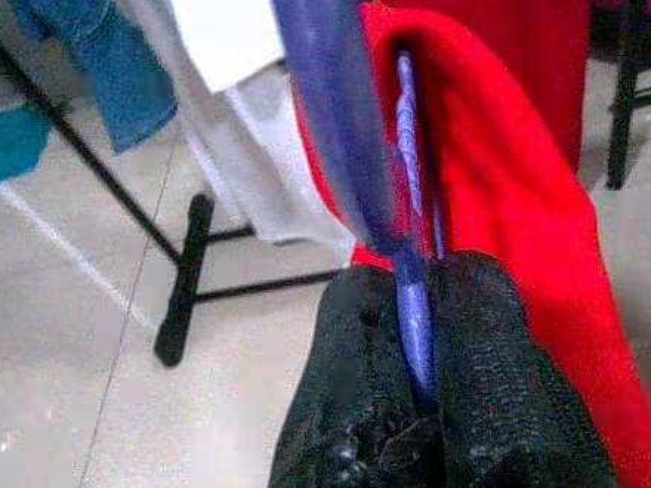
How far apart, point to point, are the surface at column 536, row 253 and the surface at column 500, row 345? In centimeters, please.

~7.0 centimeters

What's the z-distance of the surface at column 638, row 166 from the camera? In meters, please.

~1.036 meters

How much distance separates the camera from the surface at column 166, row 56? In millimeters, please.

~717 millimeters

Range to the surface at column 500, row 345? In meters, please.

~0.066 meters

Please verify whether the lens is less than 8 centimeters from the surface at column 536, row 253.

no

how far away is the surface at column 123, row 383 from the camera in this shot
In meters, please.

~1.044 meters

